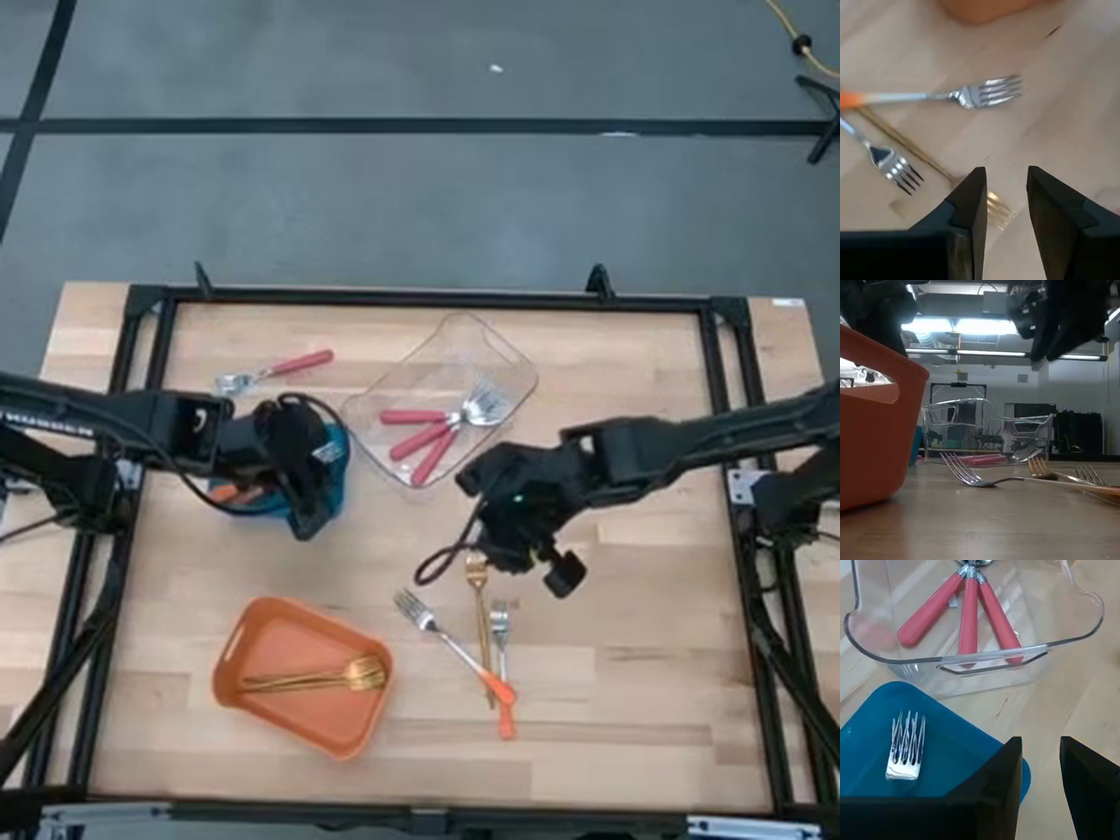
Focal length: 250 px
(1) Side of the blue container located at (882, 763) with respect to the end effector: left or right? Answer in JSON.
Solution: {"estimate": "left"}
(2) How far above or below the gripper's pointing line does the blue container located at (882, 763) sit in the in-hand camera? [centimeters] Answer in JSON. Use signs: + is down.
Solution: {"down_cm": 6.9}
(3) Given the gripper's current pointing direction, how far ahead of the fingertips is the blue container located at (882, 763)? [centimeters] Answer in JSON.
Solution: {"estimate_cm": 8.9}
